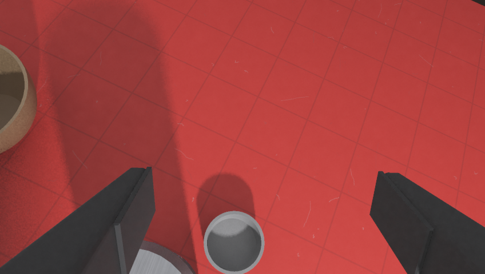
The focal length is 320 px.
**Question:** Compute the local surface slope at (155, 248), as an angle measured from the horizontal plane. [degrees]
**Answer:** 45°

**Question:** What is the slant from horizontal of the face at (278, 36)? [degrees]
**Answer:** 0°

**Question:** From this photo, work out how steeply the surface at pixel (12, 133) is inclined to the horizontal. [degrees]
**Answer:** 84°

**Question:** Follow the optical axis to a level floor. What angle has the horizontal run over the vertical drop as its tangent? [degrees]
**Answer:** 23°

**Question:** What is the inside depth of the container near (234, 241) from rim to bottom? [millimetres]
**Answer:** 16 mm

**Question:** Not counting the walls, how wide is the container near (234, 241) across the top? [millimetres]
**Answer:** 41 mm

